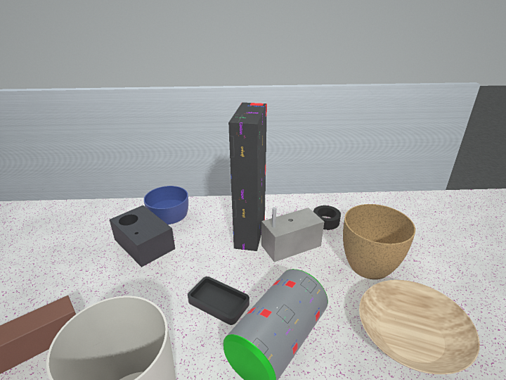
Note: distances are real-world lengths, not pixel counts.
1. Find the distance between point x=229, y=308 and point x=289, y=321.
10.9 cm
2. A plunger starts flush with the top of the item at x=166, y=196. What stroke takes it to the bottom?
2.8 cm
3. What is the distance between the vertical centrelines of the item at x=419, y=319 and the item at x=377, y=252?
12.3 cm
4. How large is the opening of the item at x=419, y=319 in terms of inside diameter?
12.3 cm
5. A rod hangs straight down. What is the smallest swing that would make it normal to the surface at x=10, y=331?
0 degrees
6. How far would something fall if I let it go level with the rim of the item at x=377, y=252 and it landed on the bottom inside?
7.6 cm
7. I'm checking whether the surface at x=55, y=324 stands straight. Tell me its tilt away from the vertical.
1 degree
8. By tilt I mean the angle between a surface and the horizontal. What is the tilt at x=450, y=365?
40 degrees
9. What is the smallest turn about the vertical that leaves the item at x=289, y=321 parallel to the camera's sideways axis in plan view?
54 degrees
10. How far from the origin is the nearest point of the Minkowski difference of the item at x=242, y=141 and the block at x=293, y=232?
0.4 cm
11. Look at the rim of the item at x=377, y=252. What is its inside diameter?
8.9 cm
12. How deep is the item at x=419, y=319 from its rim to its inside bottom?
2.4 cm
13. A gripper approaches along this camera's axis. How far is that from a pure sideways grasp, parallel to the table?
31 degrees
